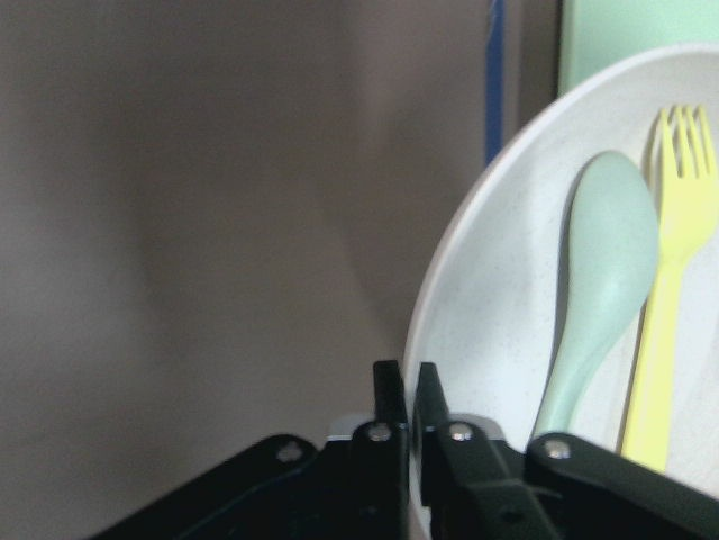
The spot at <191, 30> vs the spot at <343, 471>: is the first one farther from the camera?
Answer:
Yes
Judging from the image, how far is the spot at <442, 321> from the spot at <212, 267>, in centimeters? Leave out the unit.
Answer:
9.5
How far does the spot at <212, 267> lie from the point of view of this shot, in centimeters? Leave out the unit.
Answer:
20.5
